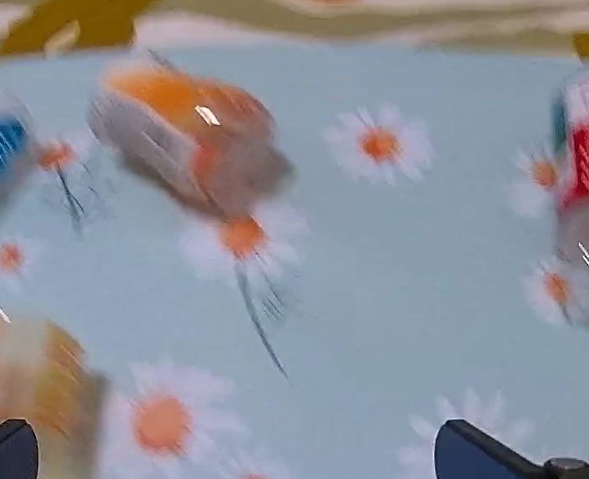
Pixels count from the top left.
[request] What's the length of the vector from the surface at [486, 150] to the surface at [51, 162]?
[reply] 9.8 in.
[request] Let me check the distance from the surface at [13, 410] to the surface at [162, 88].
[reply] 6.6 in.
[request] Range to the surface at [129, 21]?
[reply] 26.5 in.
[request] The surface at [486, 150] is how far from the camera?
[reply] 13.1 in.
